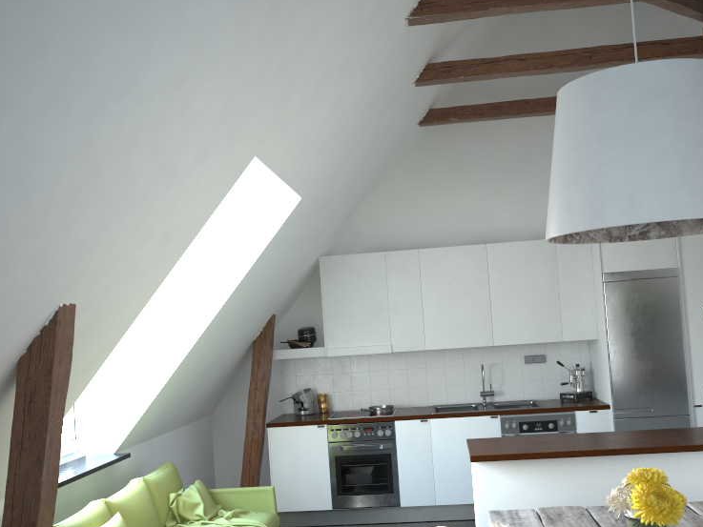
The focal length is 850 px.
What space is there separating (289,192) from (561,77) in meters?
3.75

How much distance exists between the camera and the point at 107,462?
5.28m

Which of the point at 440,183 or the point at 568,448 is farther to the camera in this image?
the point at 440,183

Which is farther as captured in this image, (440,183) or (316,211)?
(440,183)

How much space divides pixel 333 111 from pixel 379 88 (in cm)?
72

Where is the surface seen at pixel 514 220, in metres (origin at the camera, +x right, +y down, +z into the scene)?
(1.53, -0.40, 7.96)

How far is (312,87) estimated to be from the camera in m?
4.34

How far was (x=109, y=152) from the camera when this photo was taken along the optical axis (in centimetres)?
286

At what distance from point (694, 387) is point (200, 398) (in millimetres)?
4112

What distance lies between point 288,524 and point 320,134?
3794mm

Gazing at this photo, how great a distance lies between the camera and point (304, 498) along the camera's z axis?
724cm

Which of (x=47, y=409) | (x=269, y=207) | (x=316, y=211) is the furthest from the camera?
(x=316, y=211)

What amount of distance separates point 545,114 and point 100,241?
17.4 feet

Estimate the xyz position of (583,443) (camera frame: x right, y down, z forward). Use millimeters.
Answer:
(1382, 1076, 5028)

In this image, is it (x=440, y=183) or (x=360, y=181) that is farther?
(x=440, y=183)

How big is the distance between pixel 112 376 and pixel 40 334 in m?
2.50

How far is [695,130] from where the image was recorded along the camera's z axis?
8.52 ft

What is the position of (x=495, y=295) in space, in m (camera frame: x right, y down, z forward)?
(1.27, 0.29, 7.47)

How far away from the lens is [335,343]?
7.59 metres

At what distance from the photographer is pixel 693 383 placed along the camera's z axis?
6972 mm

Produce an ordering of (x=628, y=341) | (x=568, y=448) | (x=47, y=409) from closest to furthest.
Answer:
(x=47, y=409) → (x=568, y=448) → (x=628, y=341)

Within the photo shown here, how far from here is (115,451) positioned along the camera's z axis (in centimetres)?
569

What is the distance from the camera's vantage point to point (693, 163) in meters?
2.57
